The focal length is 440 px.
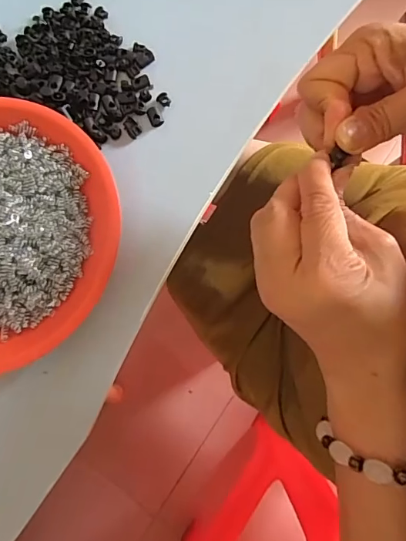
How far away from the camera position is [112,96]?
334 mm

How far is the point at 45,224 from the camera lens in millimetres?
306

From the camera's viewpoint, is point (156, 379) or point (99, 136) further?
point (156, 379)

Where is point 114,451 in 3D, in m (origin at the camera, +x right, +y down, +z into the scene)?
(-0.181, 0.350, 0.943)

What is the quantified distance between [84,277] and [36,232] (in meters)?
0.046

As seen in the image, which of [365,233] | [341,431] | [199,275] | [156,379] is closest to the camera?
[365,233]

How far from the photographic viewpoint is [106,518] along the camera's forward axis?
1023 millimetres

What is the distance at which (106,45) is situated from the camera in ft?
1.101

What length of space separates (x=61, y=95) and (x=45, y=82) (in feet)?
0.069

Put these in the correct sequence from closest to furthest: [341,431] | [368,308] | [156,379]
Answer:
1. [368,308]
2. [341,431]
3. [156,379]

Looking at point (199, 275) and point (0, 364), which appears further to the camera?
point (199, 275)

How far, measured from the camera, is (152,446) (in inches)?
38.02

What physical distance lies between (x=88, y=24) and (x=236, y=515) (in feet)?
2.446

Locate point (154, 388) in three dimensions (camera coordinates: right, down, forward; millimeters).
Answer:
(-104, 235, 962)

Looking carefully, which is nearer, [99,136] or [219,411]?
[99,136]

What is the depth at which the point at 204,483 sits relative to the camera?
1.045m

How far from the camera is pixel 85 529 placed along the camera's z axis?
100.6 cm

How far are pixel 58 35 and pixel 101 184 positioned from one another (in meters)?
0.143

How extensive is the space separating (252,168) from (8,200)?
0.879ft

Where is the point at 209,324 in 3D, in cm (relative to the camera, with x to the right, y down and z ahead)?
(0.6, 5.5, 50.2)

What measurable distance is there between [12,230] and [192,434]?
2.570ft

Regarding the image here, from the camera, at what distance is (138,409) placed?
959 millimetres

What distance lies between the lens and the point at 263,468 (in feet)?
2.610
